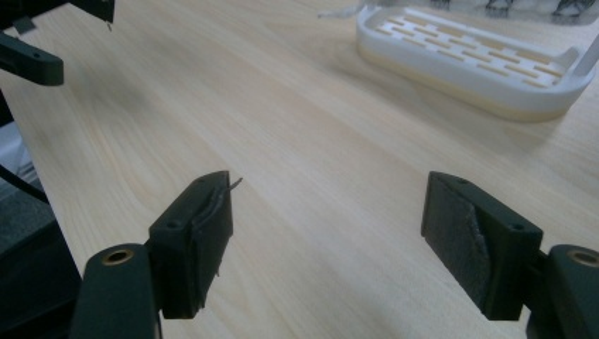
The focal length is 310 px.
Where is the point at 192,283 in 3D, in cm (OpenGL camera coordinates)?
(-2.4, -2.6, -7.0)

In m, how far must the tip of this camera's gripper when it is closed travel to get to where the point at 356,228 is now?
0.07

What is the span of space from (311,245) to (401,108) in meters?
0.12

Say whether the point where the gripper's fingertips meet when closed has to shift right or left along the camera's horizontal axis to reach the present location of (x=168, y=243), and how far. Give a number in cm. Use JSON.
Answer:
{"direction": "left", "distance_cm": 3.7}

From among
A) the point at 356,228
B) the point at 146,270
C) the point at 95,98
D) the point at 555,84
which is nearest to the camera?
the point at 146,270

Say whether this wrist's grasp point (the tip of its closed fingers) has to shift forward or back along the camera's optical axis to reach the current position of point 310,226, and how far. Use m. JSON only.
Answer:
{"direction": "forward", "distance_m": 0.066}

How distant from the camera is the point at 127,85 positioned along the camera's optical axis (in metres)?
0.28

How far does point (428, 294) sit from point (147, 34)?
0.36 metres

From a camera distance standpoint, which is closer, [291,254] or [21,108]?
[291,254]

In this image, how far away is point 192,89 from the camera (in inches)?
10.44

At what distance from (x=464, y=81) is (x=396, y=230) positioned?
11.6 cm

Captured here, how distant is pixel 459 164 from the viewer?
0.617 ft

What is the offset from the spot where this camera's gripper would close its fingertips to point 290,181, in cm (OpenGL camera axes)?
(-1.4, 0.1, -8.5)

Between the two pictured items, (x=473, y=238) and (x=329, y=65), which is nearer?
(x=473, y=238)

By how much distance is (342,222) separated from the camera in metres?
0.18

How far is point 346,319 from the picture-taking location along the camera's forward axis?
0.15 m

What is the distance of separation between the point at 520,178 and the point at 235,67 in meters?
0.23

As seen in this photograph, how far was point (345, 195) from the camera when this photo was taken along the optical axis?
0.610 ft

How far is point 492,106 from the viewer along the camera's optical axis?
0.20m

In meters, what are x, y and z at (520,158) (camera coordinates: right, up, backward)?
(0.135, 0.007, -0.185)

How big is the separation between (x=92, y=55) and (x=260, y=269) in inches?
11.94

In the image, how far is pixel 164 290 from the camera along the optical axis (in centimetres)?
6.9

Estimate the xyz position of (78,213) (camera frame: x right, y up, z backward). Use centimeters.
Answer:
(-14.8, -2.9, -20.5)

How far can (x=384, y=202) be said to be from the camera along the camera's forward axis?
180 millimetres

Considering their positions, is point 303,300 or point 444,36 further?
point 444,36

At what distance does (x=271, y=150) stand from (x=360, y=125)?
0.214 ft

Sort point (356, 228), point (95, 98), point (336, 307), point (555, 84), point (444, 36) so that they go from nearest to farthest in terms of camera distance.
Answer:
1. point (336, 307)
2. point (356, 228)
3. point (555, 84)
4. point (444, 36)
5. point (95, 98)
